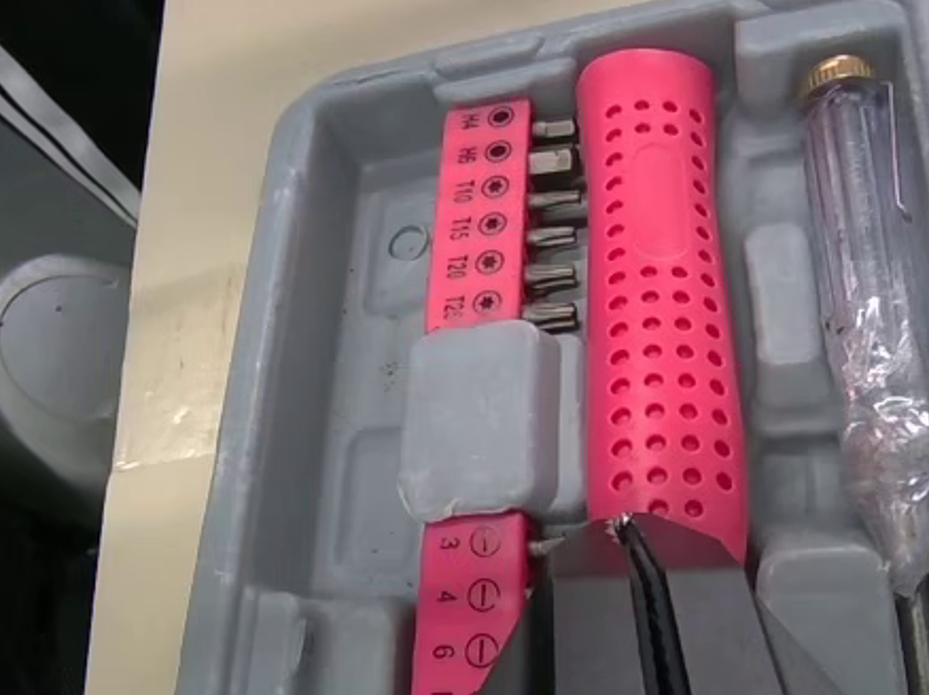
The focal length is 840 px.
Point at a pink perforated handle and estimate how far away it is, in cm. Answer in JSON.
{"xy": [667, 420], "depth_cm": 11.5}
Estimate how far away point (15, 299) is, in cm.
26.4
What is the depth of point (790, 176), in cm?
13.5
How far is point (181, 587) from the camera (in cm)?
15.4
